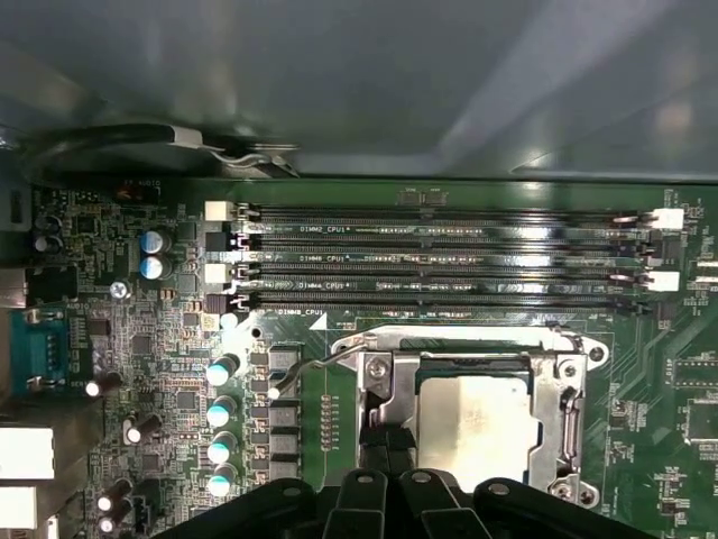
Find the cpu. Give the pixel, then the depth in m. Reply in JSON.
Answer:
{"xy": [478, 420], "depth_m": 0.160}

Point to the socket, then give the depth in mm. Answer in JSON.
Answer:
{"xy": [565, 416], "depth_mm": 163}

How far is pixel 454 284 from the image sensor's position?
0.536 ft

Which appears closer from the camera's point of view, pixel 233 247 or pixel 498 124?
pixel 498 124

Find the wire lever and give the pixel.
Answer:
(320,361)

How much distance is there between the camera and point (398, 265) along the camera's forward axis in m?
0.16

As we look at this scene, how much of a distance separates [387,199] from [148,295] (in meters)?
0.10

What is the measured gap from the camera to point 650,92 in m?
0.08

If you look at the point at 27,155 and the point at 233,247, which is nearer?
the point at 27,155

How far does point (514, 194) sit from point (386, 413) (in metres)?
0.09

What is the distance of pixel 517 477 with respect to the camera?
163 mm

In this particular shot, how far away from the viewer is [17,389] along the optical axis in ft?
0.51

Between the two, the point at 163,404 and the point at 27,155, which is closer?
the point at 27,155

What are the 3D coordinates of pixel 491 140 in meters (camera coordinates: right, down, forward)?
(0.034, -0.035, 0.114)

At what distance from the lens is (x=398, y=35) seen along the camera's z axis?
6.3 centimetres

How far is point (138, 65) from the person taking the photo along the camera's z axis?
0.07 m

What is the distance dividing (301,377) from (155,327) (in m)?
0.06

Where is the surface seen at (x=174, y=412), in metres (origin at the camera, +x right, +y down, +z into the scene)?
(-0.070, 0.052, 0.168)

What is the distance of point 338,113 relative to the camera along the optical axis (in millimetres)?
99

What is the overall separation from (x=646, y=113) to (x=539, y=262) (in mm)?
80
